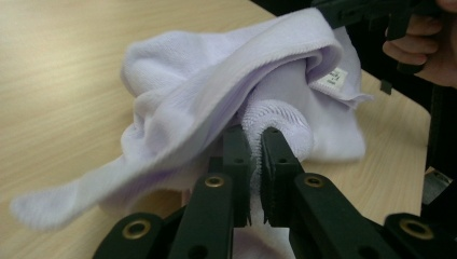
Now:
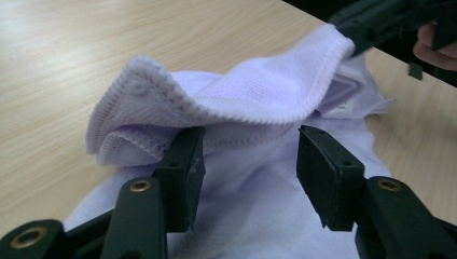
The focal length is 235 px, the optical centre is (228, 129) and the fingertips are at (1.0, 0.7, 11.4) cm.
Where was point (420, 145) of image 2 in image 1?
[385, 147]
